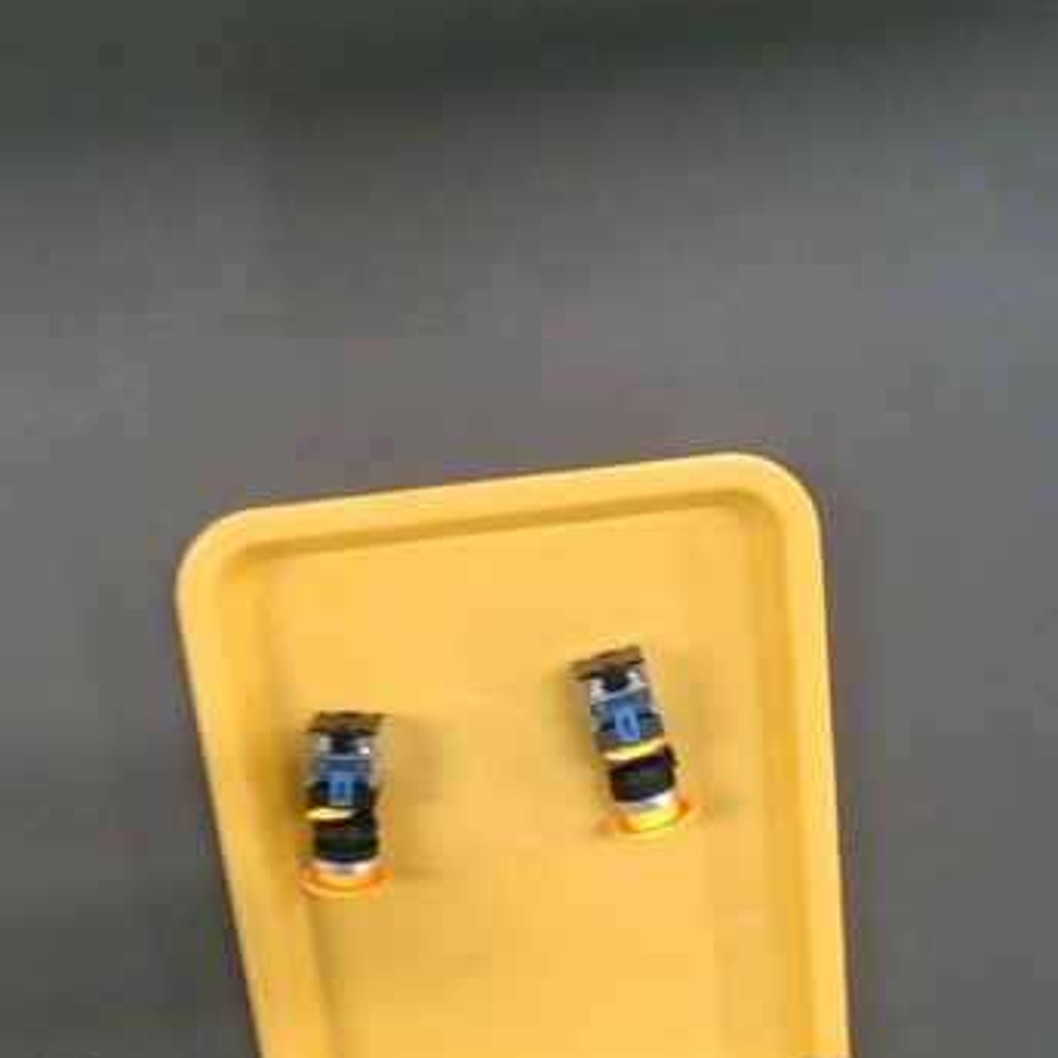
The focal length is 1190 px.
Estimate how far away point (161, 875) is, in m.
0.554
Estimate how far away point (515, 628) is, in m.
0.525
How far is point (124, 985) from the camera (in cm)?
56.7
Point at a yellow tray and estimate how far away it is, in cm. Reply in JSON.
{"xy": [570, 1007], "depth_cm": 56.9}
